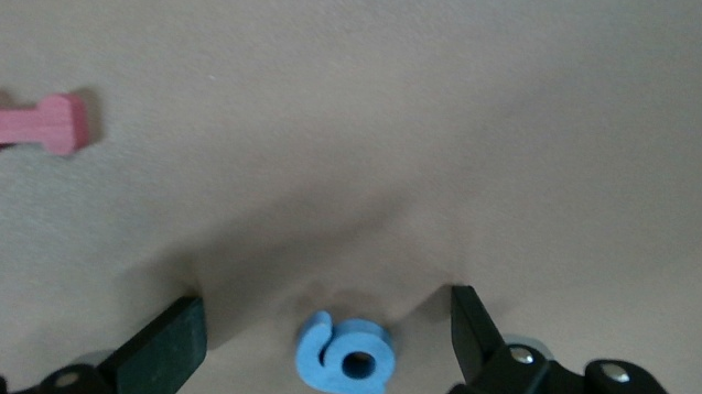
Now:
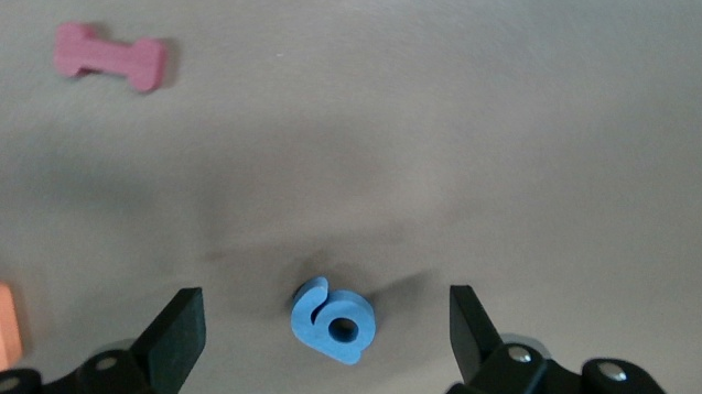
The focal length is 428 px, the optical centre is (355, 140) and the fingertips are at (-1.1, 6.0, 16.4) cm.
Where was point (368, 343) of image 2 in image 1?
[390, 373]
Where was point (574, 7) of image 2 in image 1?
out of view
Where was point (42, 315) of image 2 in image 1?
out of view
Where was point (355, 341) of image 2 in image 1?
[375, 374]
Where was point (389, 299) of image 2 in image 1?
[403, 319]
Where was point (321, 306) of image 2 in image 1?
[328, 343]
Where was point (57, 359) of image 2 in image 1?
out of view
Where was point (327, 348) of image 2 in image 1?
[346, 388]
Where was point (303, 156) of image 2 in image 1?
[268, 184]
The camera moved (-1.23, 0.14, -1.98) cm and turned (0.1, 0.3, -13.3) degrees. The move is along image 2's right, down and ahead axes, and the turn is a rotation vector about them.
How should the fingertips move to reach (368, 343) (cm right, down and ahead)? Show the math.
In image 1: (390, 373)
Lens distortion: small
Corrected for the turn = (390, 373) rotated by (-0.1, -0.3, 13.3) degrees = (333, 375)
Shift in x = 333 - 368 = -35 px
Pixels from centre = 333 - 355 = -22 px
Depth = (focal length * move right - pixels from centre * move ahead) / shift = (428 * (-1.23) - (-22) * (-1.98)) / (-35) = (-526.44 - 43.56) / (-35) = -570 / (-35) = 16.3 cm
Right of the camera = (x - centre x) * depth / focal length = (368 - 355) * 16.3 / 428 = 0.5 cm
Down from the camera = (y - centre y) * depth / focal length = (343 - 140) * 16.3 / 428 = 7.7 cm
Offset = (right, down, depth) - fingertips = (0.5, 7.7, 16.3) - (-1.1, 6.0, 16.4) = (1.6, 1.7, -0.1) cm
Between the fingers? no
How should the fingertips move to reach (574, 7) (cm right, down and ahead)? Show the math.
In image 1: out of view, so can't triangulate
Depth: about 15.3 cm
Right of the camera = (x - centre x) * depth / focal length = (574 - 355) * 15.3 / 428 = 7.8 cm
Down from the camera = (y - centre y) * depth / focal length = (7 - 140) * 15.3 / 428 = -4.8 cm
Offset = (right, down, depth) - fingertips = (7.8, -4.8, 15.3) - (-1.1, 6.0, 16.4) = (8.9, -10.8, -1.1) cm
Between the fingers? no
